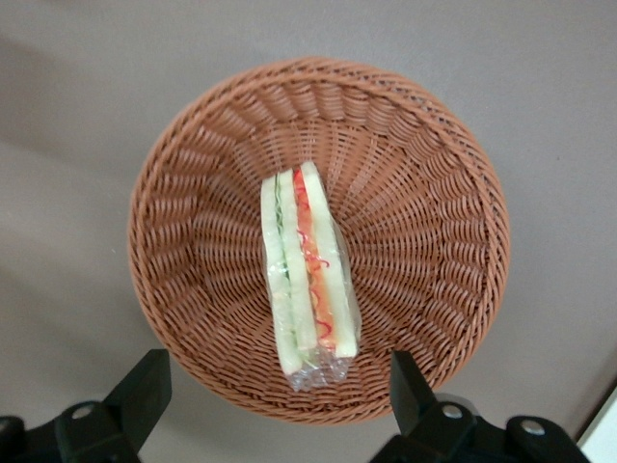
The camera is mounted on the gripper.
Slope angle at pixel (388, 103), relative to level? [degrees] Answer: 68 degrees
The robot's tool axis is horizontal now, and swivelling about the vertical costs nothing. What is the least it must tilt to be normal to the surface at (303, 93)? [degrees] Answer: 29 degrees
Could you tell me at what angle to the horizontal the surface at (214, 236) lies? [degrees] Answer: 6 degrees
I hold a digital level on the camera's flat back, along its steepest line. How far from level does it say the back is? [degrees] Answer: 14 degrees
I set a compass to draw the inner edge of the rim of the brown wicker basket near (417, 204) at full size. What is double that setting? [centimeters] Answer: 27.2 centimeters
